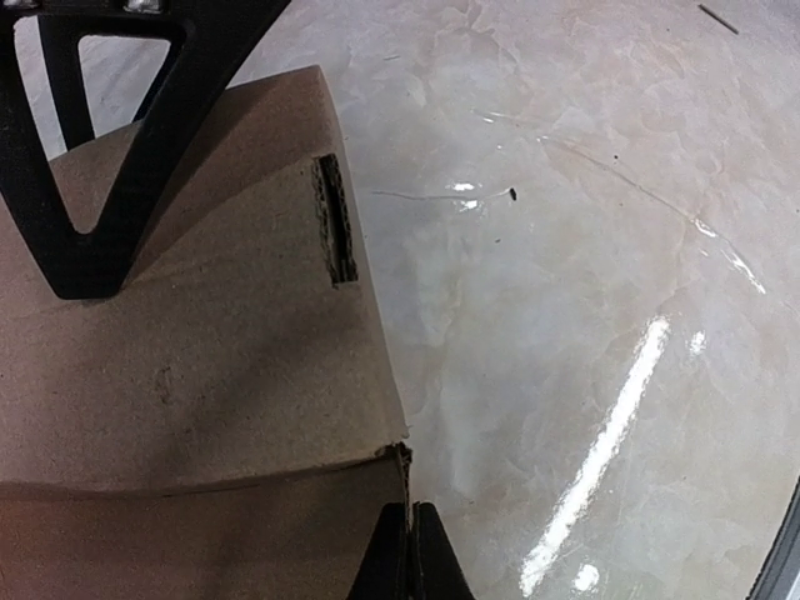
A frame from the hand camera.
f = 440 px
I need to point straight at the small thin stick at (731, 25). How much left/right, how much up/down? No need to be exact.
21 cm right; 16 cm up
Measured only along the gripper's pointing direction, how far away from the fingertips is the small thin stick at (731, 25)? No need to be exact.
approx. 18 cm
